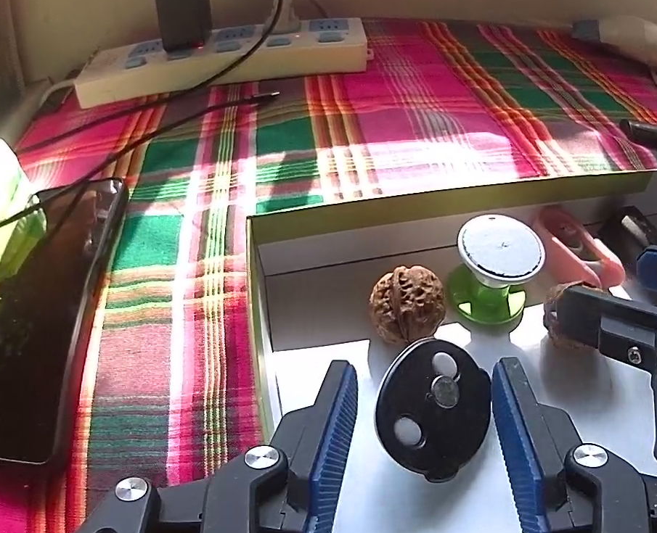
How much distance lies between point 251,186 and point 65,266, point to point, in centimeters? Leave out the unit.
10.9
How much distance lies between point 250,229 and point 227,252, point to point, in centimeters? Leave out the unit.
4.3
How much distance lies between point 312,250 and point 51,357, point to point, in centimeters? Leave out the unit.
12.6
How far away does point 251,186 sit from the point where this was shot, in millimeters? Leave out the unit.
239
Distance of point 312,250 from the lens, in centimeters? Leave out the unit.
18.8
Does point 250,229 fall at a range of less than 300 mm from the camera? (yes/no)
Yes
